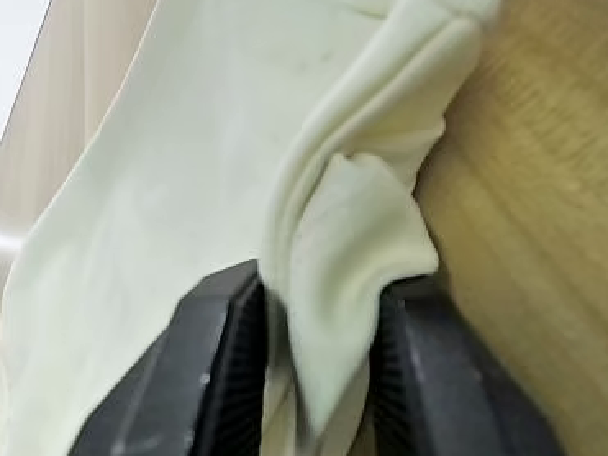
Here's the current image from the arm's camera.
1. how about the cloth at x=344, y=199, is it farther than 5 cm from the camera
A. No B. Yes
B
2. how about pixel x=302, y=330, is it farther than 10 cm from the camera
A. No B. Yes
A
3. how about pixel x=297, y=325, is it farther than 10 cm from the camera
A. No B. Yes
A
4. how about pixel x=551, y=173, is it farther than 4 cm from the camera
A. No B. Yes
B
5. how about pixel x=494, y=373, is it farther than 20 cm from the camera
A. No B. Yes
A
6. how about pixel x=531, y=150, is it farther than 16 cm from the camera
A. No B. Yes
A
